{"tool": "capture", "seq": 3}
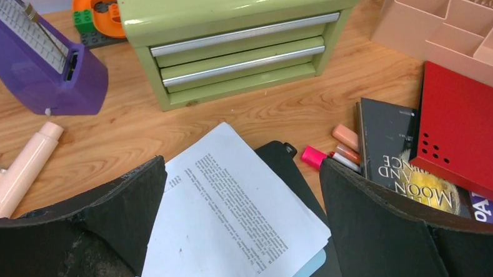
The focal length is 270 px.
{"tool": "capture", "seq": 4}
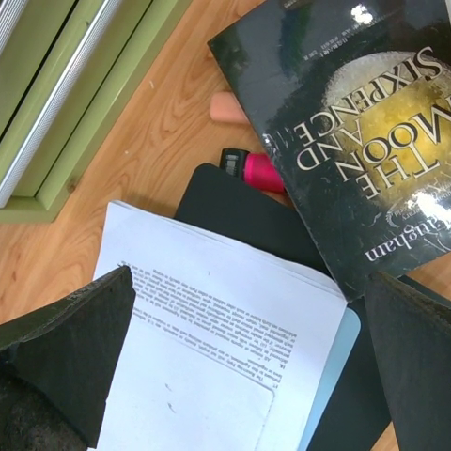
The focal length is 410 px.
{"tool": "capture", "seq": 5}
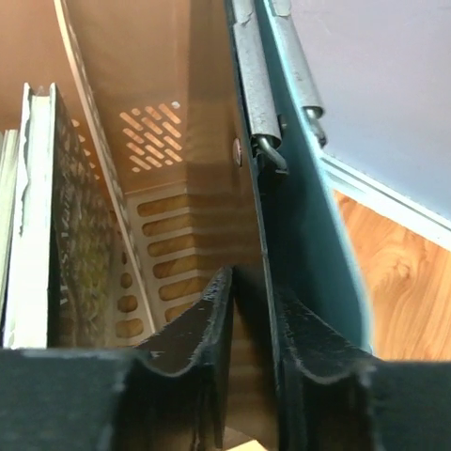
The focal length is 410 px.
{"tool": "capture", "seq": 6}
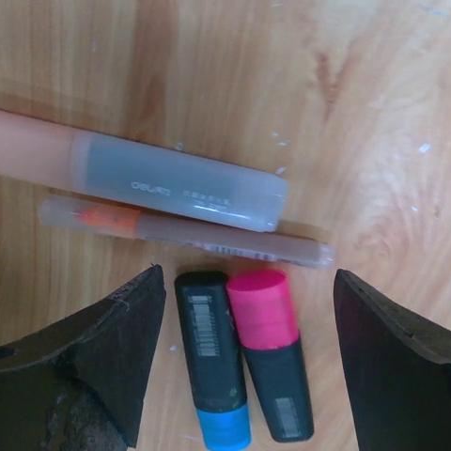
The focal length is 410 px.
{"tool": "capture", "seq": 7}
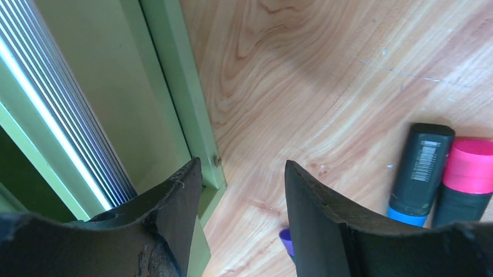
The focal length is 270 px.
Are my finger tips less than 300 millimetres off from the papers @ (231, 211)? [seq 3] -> yes
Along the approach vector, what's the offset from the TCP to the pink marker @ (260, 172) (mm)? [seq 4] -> about 148 millimetres
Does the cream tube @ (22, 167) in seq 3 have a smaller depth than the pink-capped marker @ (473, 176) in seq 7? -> no
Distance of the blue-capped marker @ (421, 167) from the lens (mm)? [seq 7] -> about 177 millimetres
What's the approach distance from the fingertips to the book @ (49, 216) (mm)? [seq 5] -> about 39 millimetres
